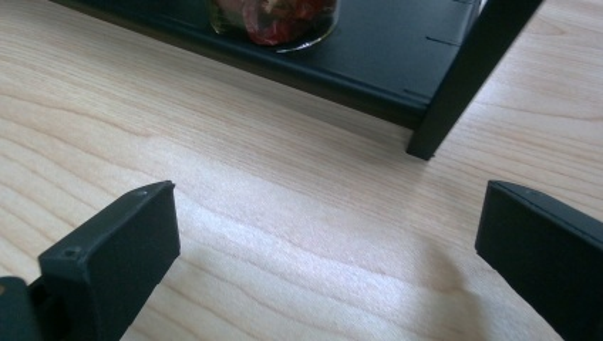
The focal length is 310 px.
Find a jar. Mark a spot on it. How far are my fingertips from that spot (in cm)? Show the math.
Where the fingertips would meet: at (325, 188), depth ~ 11.2 cm
Jar: at (285, 24), depth ~ 13.3 cm
Ahead = object depth - fingertip depth = 13.3 - 11.2 = 2.1 cm
Right of the fingertips ~ -1.6 cm
Down from the fingertips ~ -6.9 cm
Straight-line distance = sqrt(ahead**2 + right**2 + down**2) = sqrt(2.1**2 + (-1.6)**2 + (-6.9)**2) = 7.4 cm
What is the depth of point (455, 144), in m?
0.130
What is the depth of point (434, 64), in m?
0.136
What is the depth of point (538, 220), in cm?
6.8
